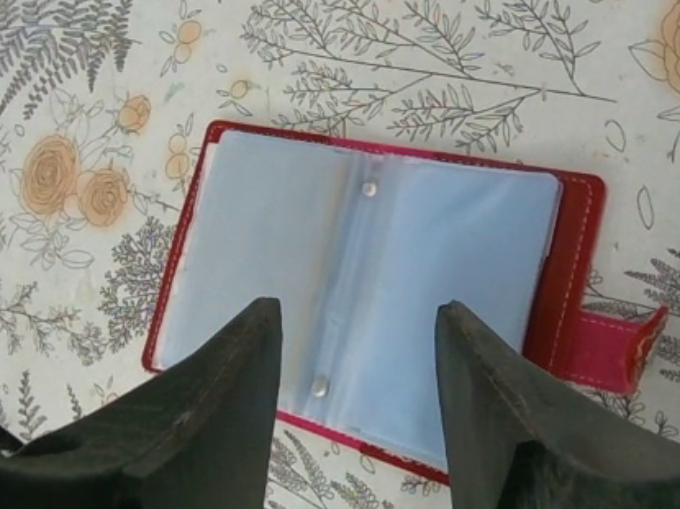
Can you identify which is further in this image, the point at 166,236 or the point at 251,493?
the point at 166,236

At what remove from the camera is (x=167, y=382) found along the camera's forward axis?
0.10 m

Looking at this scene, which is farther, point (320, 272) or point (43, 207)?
point (43, 207)

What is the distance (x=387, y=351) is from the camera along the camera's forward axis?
0.23 m

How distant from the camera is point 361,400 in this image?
23.7 centimetres

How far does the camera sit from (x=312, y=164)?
0.835ft

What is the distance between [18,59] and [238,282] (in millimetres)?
201

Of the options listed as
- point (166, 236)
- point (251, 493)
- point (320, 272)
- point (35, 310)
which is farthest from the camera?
point (35, 310)

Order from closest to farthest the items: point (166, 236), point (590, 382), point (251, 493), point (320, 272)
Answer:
point (251, 493)
point (590, 382)
point (320, 272)
point (166, 236)

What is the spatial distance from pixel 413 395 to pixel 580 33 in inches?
5.09

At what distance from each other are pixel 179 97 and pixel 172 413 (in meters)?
0.24

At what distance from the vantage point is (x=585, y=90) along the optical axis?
22.3cm

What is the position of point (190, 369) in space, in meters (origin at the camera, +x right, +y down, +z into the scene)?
(-0.022, 0.017, 0.105)

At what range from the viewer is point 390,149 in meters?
0.25

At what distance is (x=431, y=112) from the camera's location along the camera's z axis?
0.815ft

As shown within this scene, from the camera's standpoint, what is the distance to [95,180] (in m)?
0.33

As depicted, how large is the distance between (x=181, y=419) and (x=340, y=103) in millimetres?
198

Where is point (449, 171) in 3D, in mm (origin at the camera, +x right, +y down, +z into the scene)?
(36, -28, 232)

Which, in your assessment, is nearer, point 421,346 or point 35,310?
point 421,346

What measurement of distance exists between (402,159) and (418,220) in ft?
0.07

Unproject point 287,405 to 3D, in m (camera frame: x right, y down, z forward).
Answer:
(-0.018, 0.053, 0.251)

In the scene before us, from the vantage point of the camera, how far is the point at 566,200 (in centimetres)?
21.5

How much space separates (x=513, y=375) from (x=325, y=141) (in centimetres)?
17.6
